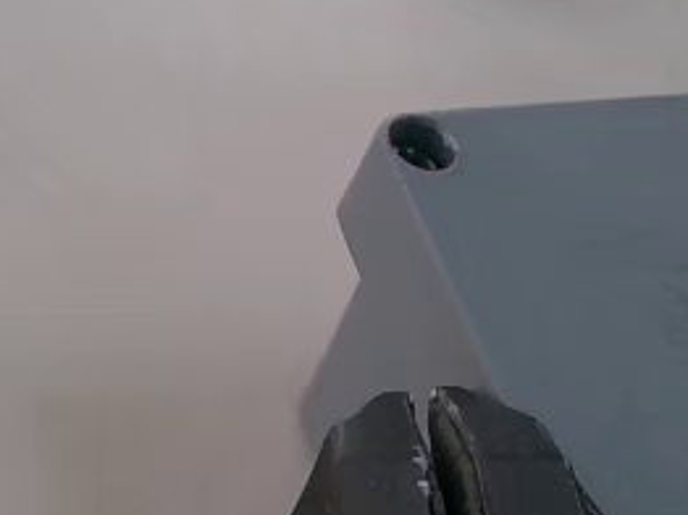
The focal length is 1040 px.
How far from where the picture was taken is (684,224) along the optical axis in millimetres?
126

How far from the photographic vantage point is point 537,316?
11.2cm

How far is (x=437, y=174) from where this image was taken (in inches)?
4.74

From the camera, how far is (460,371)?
11.1cm

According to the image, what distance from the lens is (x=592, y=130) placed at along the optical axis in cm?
13.2

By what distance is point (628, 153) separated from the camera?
131 mm

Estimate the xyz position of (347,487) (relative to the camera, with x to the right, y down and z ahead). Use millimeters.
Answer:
(0, 17, 74)

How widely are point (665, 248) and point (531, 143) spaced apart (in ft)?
0.067

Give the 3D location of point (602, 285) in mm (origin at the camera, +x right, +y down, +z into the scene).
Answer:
(29, 3, 117)

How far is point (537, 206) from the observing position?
4.78 inches

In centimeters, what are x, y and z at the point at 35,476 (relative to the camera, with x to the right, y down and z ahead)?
(-4.4, 3.2, 14.5)

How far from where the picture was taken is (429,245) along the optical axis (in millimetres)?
115

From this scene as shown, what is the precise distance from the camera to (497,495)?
7.3 cm
